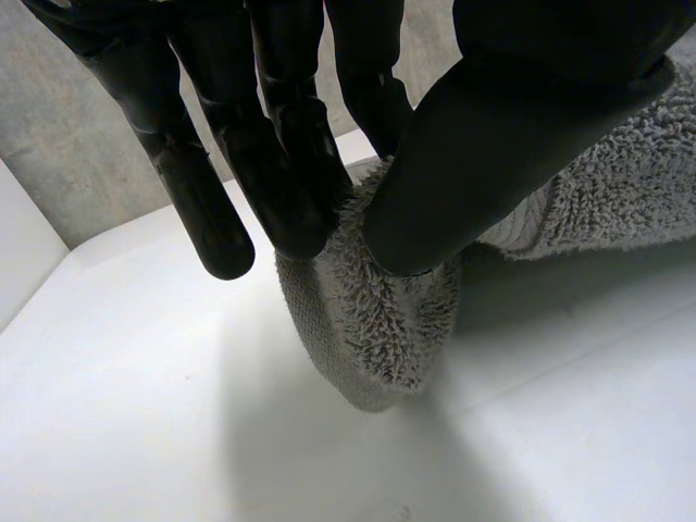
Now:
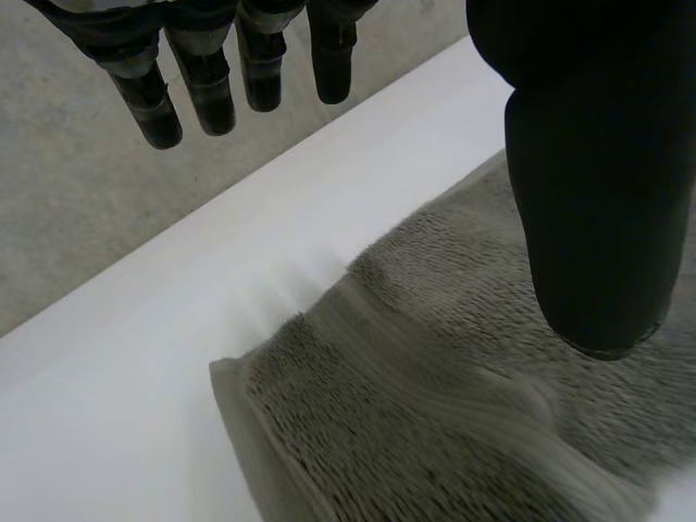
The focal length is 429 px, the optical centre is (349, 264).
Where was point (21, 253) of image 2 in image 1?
[142, 163]
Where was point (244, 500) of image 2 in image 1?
[284, 327]
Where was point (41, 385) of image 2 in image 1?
[140, 257]
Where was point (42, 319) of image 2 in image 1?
[146, 219]
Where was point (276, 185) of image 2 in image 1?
[359, 145]
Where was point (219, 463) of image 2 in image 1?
[270, 307]
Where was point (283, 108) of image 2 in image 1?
hidden
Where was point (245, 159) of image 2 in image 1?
[336, 122]
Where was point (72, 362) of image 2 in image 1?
[166, 246]
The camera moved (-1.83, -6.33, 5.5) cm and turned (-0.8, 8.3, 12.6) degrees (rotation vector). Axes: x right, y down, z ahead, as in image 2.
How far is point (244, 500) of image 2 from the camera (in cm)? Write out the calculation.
Same point in image 1: (284, 327)
Lens distortion: small
With the camera's turn undone = (284, 327) rotated by (0.8, -8.3, -12.6) degrees = (235, 343)
Disparity in y = 343 - 500 = -157 px
Pixels from centre = 343 - 264 = 79 px
Depth = (focal length · move down - pixels from centre · move ahead) / disparity = (429 · (-6.33) - 79 · 5.5) / (-157) = (-2715.57 - 434.5) / (-157) = -3150.07 / (-157) = 20.1 cm
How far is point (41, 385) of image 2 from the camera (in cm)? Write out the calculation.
Same point in image 1: (140, 257)
Lens distortion: small
With the camera's turn undone = (140, 257) rotated by (0.8, -8.3, -12.6) degrees = (61, 307)
Disparity in y = 307 - 385 = -78 px
Pixels from centre = 307 - 264 = 43 px
Depth = (focal length · move down - pixels from centre · move ahead) / disparity = (429 · (-6.33) - 43 · 5.5) / (-78) = (-2715.57 - 236.5) / (-78) = -2952.07 / (-78) = 37.8 cm
